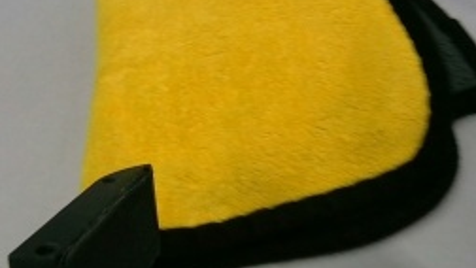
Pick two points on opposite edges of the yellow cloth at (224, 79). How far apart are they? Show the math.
Physical size ≈ 14.0 cm
Edges: (99, 79), (424, 79)
Apparent size = 424 - 99 = 325 px
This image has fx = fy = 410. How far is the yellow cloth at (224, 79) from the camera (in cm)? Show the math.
Depth = focal length · physical size / apparent size = 410 · 14.0 / 325 = 17.7 cm
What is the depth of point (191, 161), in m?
0.154
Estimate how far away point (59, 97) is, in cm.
19.9
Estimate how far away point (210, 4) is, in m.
0.201
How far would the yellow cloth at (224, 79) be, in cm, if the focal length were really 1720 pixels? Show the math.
Depth = focal length · physical size / apparent size = 1720 · 14.0 / 325 = 74.1 cm
